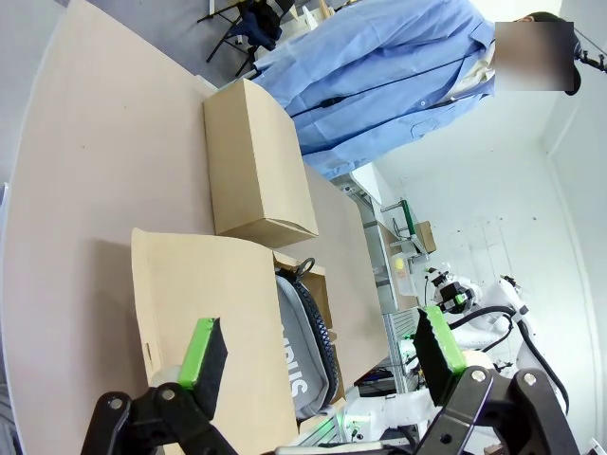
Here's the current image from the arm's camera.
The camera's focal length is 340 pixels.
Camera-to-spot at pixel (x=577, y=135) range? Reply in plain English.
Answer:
The estimated depth of the spot at pixel (x=577, y=135) from the camera is 2.57 meters.
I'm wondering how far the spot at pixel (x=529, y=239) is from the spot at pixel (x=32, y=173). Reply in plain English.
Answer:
The 3D distance between the spot at pixel (x=32, y=173) and the spot at pixel (x=529, y=239) comes to 3.86 meters.
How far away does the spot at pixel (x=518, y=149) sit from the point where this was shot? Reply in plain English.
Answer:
The spot at pixel (x=518, y=149) appears at a camera distance of 3.31 meters.
